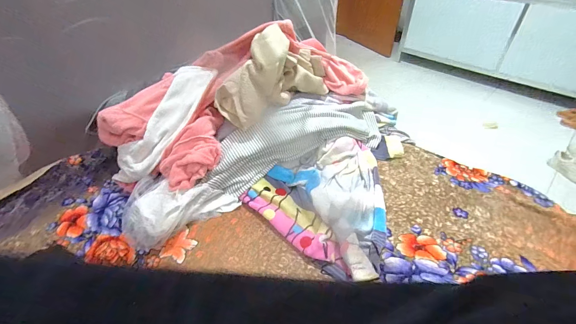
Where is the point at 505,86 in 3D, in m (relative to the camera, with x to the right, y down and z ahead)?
(1.775, -0.619, 2.237)

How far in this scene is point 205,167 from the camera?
713 millimetres

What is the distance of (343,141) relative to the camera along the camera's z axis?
863 mm

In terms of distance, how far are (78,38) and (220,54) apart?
65.0 centimetres

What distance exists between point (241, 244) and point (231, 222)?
7.3 cm

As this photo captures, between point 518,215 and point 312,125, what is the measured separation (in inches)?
23.32

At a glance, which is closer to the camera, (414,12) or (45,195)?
(45,195)

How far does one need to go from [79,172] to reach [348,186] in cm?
80.2

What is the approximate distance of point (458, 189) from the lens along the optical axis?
77.7 cm

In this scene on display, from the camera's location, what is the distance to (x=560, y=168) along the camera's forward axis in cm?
155.8

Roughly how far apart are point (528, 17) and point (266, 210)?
2.505 meters

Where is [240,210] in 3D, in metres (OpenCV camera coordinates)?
(-0.131, 0.134, 0.759)

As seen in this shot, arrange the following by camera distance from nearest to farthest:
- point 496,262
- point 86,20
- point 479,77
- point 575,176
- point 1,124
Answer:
point 496,262 < point 1,124 < point 86,20 < point 575,176 < point 479,77

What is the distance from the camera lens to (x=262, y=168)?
31.34 inches

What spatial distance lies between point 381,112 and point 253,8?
41.49 inches

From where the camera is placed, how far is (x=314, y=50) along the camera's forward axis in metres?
0.895

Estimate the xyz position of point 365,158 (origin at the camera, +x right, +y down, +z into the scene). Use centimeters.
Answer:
(24.3, -1.2, 86.4)

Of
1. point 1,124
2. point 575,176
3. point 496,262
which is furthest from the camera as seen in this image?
point 575,176

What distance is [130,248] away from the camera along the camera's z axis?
665mm

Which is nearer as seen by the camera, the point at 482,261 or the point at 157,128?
the point at 482,261

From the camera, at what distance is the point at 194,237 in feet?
2.279

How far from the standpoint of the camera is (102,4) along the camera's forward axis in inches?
41.67
